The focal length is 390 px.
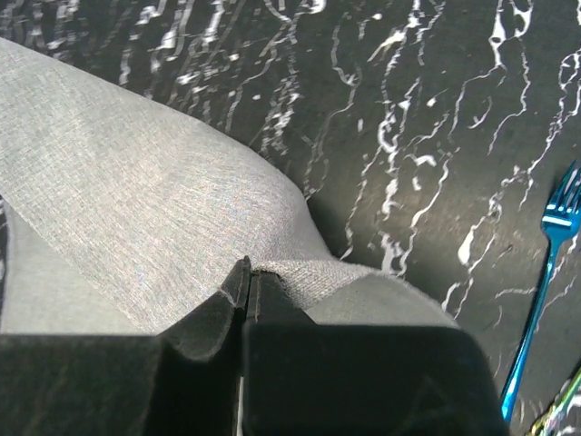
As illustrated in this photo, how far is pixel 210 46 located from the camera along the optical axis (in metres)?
0.389

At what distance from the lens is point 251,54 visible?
37.6cm

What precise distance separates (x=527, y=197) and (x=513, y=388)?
0.474 feet

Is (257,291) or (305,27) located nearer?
(257,291)

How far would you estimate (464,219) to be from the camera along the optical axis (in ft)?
1.039

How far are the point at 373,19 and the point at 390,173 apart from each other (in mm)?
135

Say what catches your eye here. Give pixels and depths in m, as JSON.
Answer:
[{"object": "slim blue metal fork", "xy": [561, 213], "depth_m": 0.296}]

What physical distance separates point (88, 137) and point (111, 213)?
2.33 inches

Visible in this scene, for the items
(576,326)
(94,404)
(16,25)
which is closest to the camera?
(94,404)

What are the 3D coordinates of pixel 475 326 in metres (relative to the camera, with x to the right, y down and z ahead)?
(0.144, 0.085, 0.311)

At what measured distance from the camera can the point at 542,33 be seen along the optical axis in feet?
1.009

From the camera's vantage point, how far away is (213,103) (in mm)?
385

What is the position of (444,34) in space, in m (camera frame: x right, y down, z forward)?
(0.126, -0.151, 0.327)

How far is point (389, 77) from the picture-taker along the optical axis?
13.32 inches

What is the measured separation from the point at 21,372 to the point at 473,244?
0.329 metres

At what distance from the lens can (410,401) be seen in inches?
1.18

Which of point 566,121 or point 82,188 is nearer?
point 82,188

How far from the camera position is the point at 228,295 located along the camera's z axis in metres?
0.104
